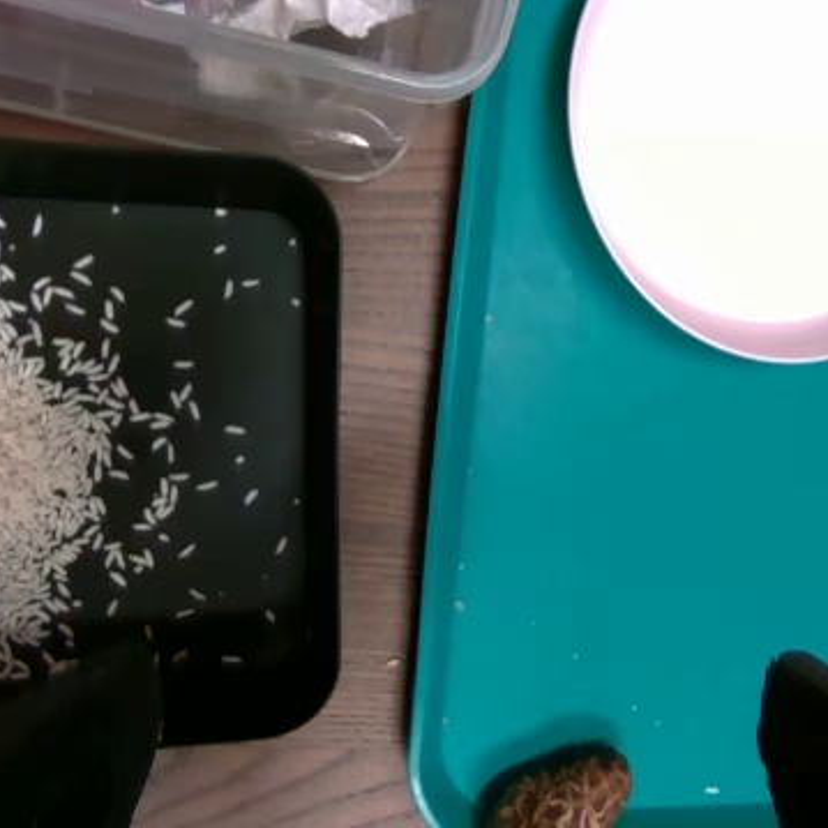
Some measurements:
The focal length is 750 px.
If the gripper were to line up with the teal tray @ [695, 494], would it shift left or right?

Right.

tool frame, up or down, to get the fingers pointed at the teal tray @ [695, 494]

Down.

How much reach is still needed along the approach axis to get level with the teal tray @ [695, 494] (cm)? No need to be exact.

About 20 cm.

